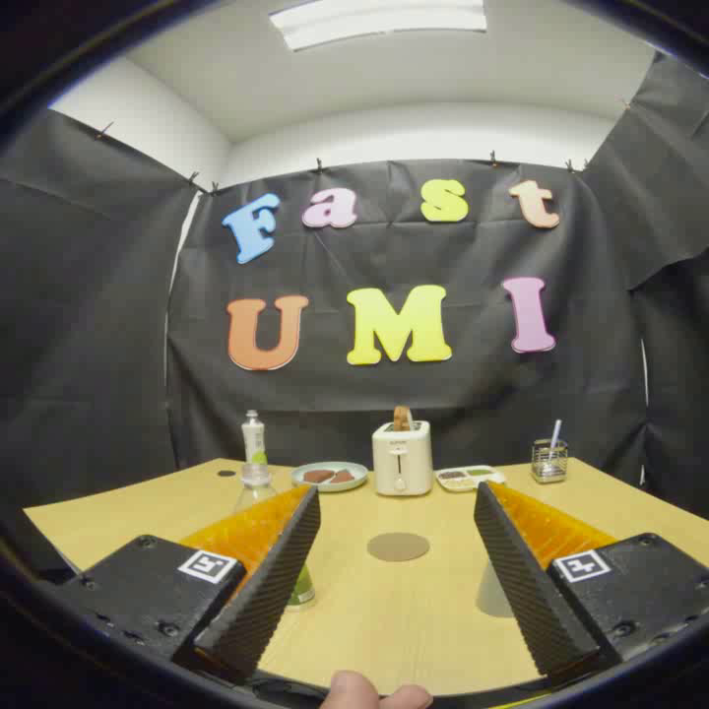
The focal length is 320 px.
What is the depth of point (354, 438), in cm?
97.3
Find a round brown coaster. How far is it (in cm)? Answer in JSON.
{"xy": [399, 547], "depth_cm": 39.8}
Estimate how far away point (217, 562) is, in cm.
6.1
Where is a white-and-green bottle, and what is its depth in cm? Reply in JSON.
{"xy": [253, 437], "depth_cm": 72.6}
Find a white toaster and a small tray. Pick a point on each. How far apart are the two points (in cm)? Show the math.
White toaster: at (402, 457), depth ≈ 63.4 cm
Small tray: at (468, 478), depth ≈ 68.1 cm
Gap in the image plane ≈ 17.3 cm
Depth gap = 68.1 - 63.4 = 4.7 cm
Straight-line distance = sqrt(gap in the image plane^2 + depth gap^2) = sqrt(17.3^2 + 4.7^2) = 17.9 cm
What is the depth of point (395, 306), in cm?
105.2
